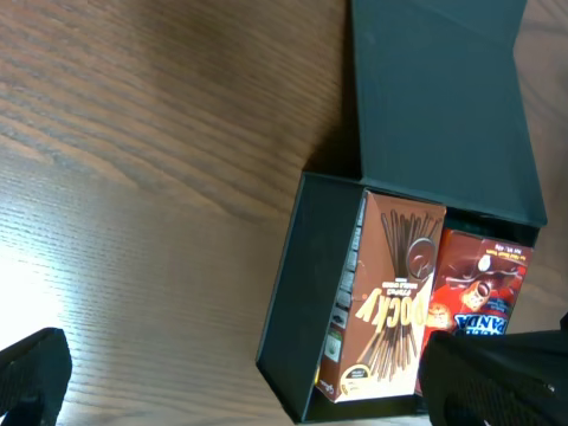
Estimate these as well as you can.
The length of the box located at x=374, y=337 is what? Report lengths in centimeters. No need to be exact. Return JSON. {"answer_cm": 15}
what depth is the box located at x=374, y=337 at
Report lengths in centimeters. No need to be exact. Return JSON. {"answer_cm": 27}
